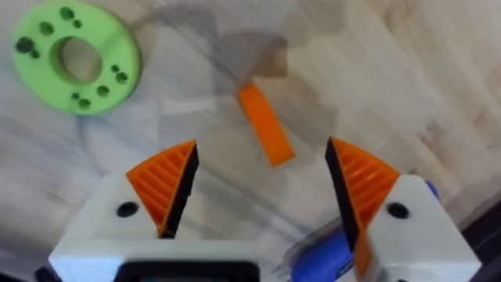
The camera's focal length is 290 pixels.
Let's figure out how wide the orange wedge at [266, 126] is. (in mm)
~19 mm

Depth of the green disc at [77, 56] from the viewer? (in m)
~0.24 m

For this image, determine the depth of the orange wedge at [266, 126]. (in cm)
~22 cm

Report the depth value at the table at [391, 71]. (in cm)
~30 cm

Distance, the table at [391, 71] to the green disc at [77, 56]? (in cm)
~30 cm

